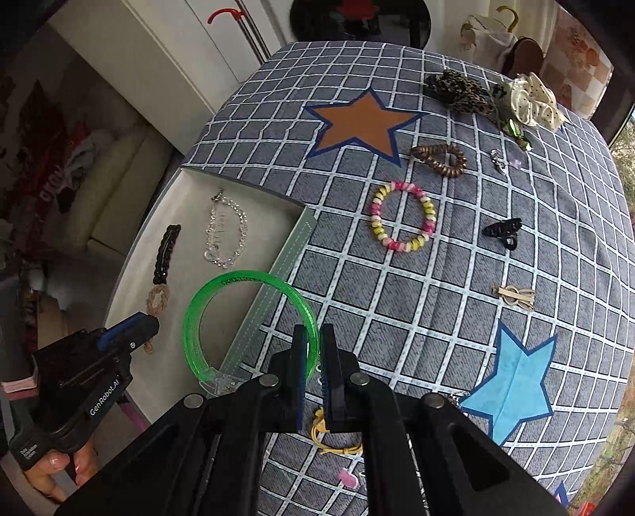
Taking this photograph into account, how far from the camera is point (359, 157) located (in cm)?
24.4

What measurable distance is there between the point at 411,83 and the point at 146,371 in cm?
54.3

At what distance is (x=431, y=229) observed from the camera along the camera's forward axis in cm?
20.1

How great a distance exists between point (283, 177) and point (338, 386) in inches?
9.50

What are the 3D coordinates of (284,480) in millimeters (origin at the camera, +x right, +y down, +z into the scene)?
(-26, 208, 175)

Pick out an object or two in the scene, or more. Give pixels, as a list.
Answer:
- green bangle (206, 302)

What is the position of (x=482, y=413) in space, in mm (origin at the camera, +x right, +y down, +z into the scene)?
(153, 128, 150)

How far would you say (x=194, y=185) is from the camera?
29.6 centimetres

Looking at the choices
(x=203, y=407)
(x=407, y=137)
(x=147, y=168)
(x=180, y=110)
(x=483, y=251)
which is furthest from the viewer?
(x=147, y=168)

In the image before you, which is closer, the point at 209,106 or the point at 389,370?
the point at 389,370

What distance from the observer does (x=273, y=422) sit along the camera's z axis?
2.48 inches

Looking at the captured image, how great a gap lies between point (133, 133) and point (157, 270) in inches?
36.91

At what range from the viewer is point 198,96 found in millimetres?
586

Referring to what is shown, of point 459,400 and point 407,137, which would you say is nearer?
point 459,400

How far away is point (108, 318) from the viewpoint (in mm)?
254

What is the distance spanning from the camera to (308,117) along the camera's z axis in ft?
0.923

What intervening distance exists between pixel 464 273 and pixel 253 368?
0.214m

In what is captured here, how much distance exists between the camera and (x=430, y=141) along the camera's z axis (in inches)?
9.00
